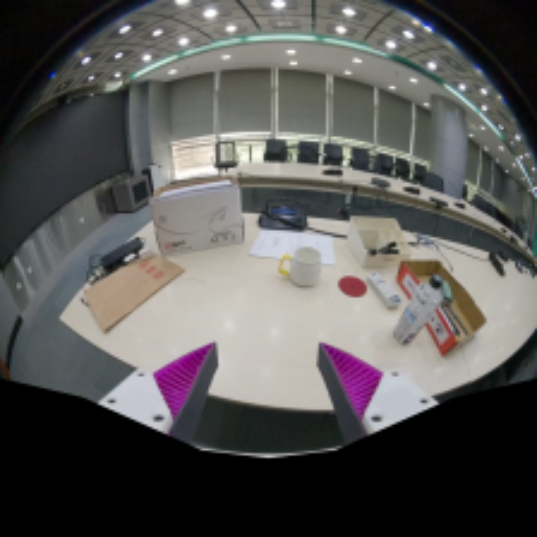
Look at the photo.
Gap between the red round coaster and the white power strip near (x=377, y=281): 0.009 m
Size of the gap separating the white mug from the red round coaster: 0.068 m
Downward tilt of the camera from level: 37°
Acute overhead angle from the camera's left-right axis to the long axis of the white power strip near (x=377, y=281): 80°
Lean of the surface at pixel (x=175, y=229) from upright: 1°
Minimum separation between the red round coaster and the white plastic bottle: 0.154 m
